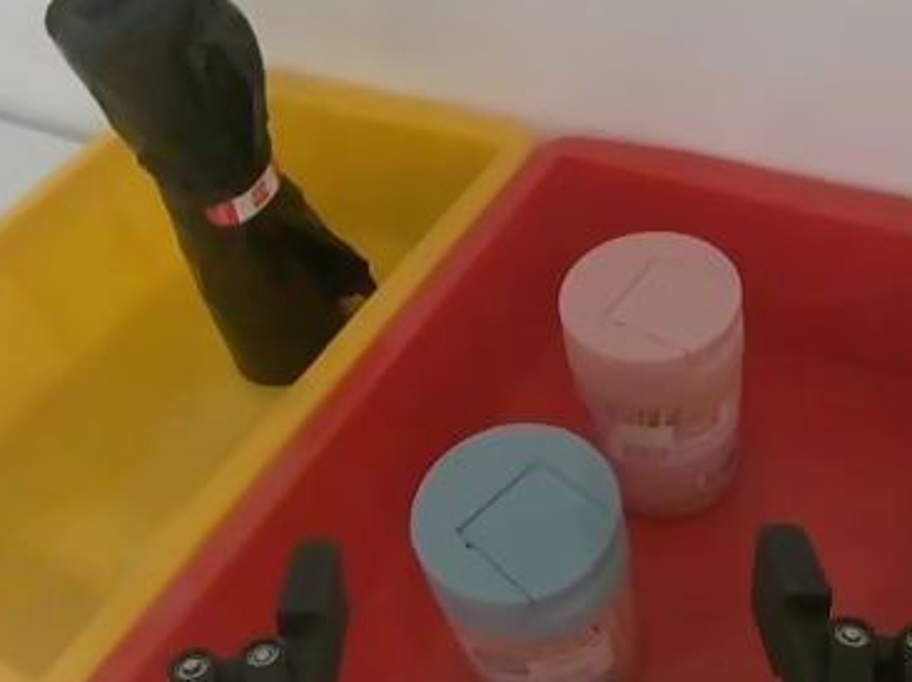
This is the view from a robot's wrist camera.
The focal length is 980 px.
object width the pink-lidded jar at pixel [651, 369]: 1.8 inches
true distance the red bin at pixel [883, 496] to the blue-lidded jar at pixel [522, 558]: 5.6 inches
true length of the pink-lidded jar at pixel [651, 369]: 3.4 inches
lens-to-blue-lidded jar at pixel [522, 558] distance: 8.6 inches
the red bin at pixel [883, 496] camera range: 11.9 inches
